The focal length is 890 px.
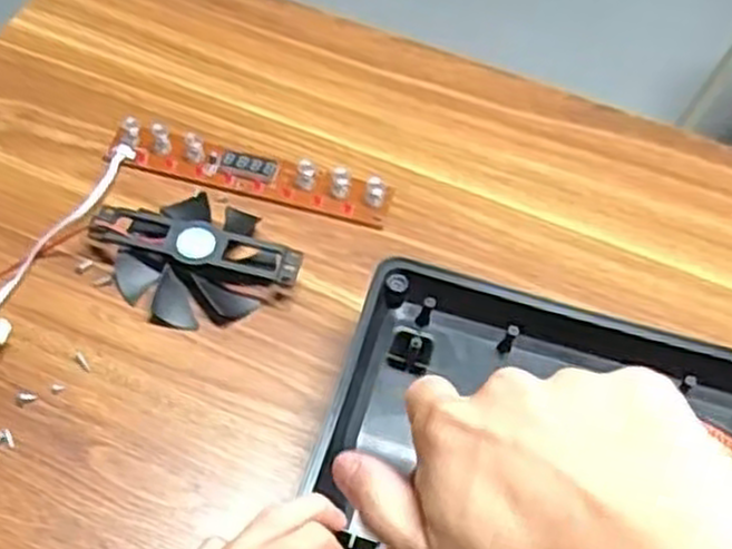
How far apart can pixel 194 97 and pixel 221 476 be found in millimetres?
329

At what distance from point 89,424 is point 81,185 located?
0.203 metres

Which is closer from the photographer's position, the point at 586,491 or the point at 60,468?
the point at 586,491

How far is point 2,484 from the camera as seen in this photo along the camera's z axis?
1.597ft

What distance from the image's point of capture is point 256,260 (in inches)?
23.85

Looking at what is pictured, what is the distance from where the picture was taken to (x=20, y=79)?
2.270 ft

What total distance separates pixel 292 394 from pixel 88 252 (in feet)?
0.564

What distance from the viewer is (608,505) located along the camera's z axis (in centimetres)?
24.0

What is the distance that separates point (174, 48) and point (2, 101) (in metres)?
0.148

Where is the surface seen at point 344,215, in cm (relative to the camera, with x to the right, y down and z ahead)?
(-1.7, -4.0, 64.3)

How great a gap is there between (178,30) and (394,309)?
1.125 ft

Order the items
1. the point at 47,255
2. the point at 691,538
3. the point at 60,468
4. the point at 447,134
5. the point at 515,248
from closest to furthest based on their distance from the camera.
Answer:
the point at 691,538
the point at 60,468
the point at 47,255
the point at 515,248
the point at 447,134

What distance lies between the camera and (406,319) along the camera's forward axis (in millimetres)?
558

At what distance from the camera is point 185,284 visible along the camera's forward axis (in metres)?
0.575

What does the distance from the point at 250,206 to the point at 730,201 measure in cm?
34.8

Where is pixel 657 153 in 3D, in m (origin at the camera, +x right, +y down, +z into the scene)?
(0.212, -0.085, 0.731)

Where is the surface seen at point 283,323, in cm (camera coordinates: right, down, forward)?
(-5.4, 3.2, 58.1)

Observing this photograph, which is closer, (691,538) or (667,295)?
(691,538)

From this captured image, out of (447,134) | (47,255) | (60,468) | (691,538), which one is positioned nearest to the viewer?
(691,538)

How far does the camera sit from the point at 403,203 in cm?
65.7

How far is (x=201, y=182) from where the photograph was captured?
0.646 meters

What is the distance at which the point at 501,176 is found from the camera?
27.37 inches

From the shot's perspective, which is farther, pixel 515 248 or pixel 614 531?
pixel 515 248
